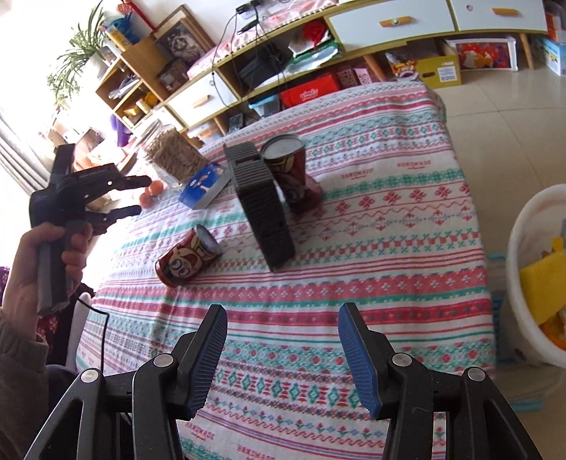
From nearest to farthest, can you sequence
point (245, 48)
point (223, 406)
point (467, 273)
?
1. point (467, 273)
2. point (223, 406)
3. point (245, 48)

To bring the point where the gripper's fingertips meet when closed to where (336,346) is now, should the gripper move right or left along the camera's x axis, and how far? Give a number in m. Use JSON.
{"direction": "right", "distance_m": 0.044}

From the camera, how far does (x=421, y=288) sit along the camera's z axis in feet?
0.60

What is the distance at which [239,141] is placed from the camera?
0.51 meters

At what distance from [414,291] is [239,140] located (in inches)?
18.96

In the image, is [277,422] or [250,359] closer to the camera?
[277,422]

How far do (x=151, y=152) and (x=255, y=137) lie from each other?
8.69 inches

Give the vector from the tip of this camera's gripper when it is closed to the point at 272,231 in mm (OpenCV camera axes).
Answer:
(-11, -41, 105)

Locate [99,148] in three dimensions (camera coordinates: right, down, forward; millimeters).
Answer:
(-1378, -655, 1435)

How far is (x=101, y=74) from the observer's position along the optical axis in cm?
92.2

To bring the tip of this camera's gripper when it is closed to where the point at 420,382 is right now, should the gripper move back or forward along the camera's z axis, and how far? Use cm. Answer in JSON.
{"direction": "back", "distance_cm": 7.2}

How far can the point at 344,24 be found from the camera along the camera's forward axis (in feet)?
2.35

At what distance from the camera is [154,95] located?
1077 mm

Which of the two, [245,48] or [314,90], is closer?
[245,48]

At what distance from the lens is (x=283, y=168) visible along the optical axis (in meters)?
0.25

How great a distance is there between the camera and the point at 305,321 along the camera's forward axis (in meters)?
0.22

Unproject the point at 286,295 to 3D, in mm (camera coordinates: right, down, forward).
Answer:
(4, 61, 251)

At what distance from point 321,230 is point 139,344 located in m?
0.33

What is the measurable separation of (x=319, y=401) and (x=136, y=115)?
156.7cm

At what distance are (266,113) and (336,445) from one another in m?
1.22

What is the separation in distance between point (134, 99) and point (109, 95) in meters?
0.17

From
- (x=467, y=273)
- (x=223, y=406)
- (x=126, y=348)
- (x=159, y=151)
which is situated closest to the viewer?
(x=467, y=273)

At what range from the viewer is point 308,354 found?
0.20 m

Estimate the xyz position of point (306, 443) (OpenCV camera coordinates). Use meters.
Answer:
(0.020, 0.168, 0.152)

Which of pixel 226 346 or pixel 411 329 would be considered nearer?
pixel 411 329

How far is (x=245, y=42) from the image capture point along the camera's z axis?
0.82m

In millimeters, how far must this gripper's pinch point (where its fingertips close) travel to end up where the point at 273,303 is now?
130
